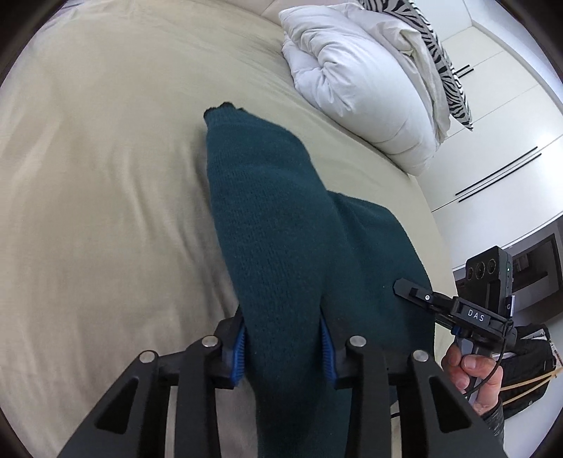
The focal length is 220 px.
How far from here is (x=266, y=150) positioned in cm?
14.9

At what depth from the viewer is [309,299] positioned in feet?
0.332

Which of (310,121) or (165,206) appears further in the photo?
(310,121)

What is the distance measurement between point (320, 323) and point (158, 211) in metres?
0.125

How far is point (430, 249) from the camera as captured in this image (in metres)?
0.563

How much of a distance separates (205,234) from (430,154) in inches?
29.50

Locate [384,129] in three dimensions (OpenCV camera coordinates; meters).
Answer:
(0.246, -0.273, 0.424)

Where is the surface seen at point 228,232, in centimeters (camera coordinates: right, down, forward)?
(-2.9, -0.6, 11.4)

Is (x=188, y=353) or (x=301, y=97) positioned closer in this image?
(x=188, y=353)

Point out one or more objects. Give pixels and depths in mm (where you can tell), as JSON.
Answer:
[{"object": "dark teal knitted garment", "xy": [274, 211], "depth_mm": 121}, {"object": "zebra-print cushion", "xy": [439, 53]}, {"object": "beige bed", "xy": [105, 175], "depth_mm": 109}]

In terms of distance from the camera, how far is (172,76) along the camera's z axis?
18.0cm

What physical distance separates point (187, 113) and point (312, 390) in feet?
0.812

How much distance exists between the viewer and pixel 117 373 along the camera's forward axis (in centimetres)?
7.7

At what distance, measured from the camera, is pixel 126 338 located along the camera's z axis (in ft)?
0.295

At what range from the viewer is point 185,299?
0.406 feet

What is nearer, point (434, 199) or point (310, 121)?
point (310, 121)

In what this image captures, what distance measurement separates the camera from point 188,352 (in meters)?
0.069

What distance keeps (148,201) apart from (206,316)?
0.289 feet
